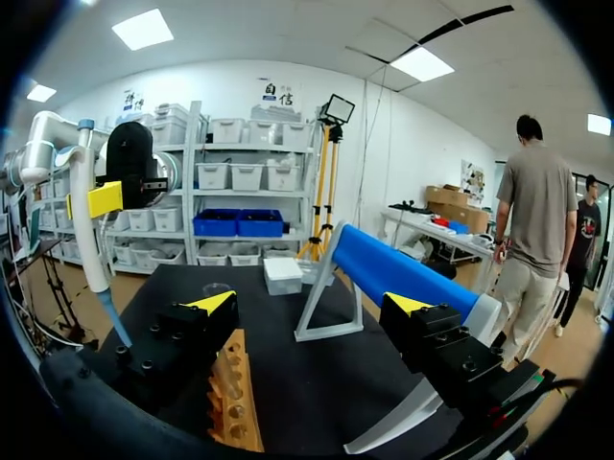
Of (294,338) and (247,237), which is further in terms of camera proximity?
(247,237)

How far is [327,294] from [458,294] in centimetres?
49.1

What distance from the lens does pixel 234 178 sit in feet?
5.33

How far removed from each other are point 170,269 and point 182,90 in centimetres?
234.4

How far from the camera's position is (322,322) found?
46.4 centimetres

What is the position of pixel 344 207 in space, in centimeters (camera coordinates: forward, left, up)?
(261.0, -43.8, 22.2)

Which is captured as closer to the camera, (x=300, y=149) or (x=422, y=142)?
(x=300, y=149)

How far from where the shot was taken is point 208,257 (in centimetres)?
175.7

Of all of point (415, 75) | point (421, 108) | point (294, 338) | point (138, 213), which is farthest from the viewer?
point (421, 108)

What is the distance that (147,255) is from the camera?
5.052ft

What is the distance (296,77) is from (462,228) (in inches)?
100.89

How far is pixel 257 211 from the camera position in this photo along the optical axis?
223.8 centimetres

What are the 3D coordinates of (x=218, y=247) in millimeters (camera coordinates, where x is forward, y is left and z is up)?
(2049, 1020, -255)

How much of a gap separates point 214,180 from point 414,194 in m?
2.85

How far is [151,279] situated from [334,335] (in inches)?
24.29

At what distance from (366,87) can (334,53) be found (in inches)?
32.04

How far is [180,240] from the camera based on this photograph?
73.99 inches

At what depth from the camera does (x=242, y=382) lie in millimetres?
200

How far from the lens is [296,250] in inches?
97.75

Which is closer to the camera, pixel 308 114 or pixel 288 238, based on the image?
pixel 288 238

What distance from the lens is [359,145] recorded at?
97.68 inches

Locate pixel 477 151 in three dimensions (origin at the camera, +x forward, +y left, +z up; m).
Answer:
(3.288, -3.855, 1.687)

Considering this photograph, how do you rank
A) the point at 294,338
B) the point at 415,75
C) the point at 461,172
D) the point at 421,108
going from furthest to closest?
the point at 461,172 > the point at 421,108 > the point at 415,75 > the point at 294,338
